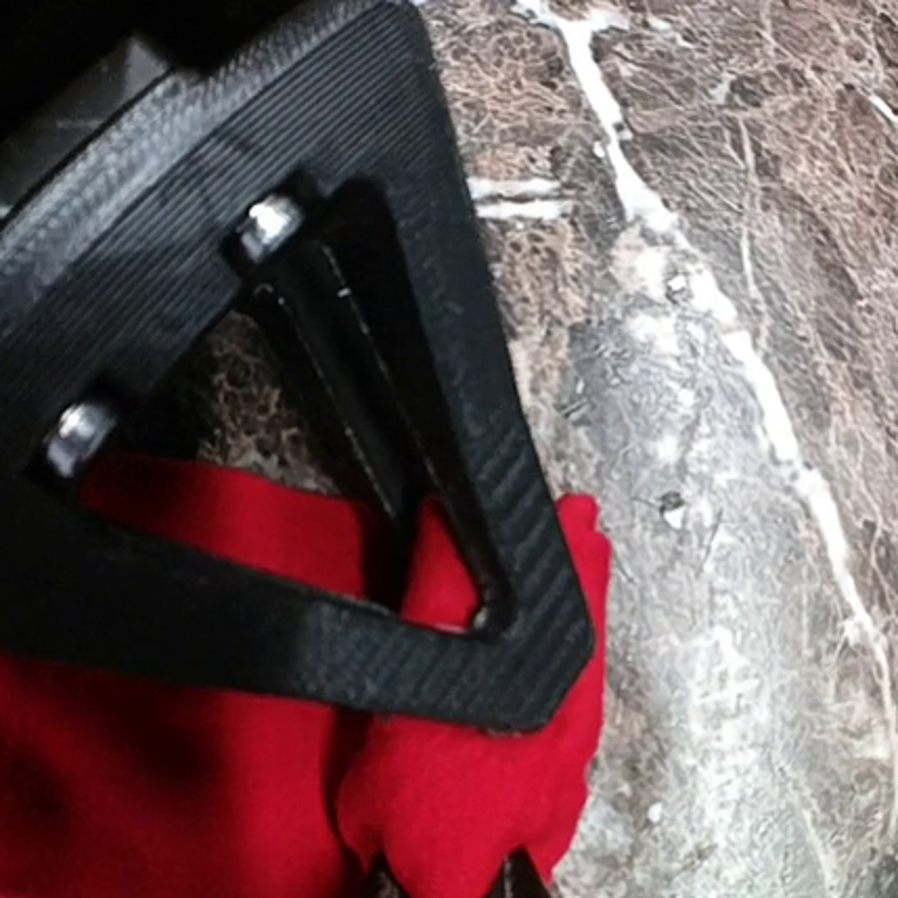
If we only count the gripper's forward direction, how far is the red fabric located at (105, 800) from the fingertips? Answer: 0.9 centimetres
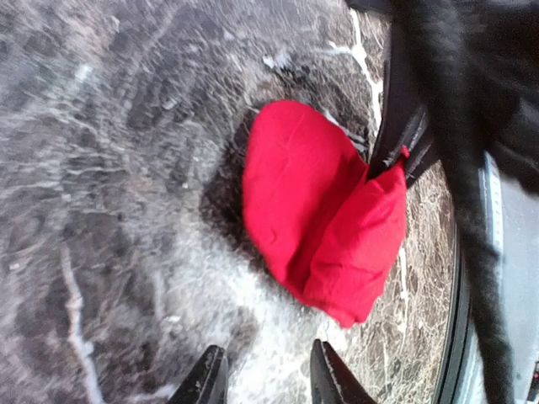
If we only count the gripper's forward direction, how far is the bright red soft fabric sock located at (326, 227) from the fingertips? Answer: 4.3 centimetres
